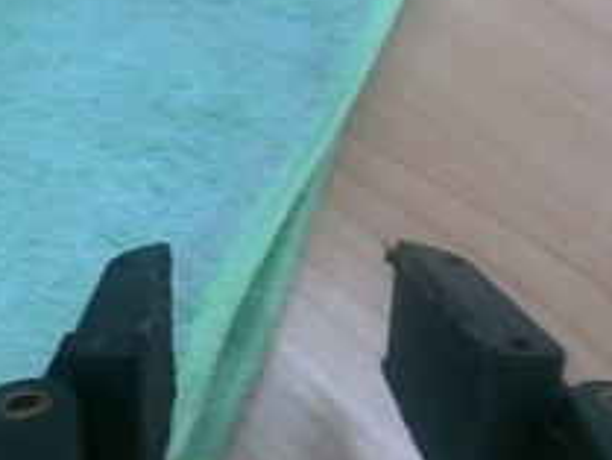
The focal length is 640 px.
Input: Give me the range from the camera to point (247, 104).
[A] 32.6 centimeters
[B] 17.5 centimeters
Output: B
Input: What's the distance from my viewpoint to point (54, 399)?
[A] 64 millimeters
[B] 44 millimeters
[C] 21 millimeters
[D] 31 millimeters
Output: A
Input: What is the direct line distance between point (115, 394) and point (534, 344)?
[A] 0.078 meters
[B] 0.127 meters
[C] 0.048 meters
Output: C
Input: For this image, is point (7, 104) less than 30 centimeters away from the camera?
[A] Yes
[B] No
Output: A
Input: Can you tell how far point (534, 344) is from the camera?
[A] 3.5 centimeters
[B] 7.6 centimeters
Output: B
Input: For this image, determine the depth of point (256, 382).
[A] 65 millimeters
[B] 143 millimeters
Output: B
